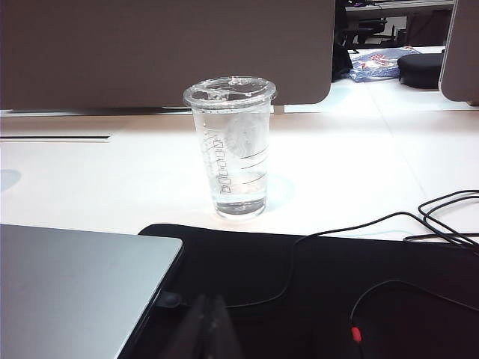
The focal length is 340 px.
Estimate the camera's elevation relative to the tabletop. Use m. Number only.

0.229

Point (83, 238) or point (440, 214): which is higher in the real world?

point (83, 238)

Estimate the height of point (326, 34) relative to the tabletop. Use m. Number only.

0.158

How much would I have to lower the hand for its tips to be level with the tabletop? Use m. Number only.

0.152

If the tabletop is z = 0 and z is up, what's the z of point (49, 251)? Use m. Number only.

0.022

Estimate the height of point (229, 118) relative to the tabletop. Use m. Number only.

0.126

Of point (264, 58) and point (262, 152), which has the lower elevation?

point (262, 152)

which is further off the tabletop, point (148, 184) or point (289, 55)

point (289, 55)

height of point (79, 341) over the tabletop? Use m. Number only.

0.020

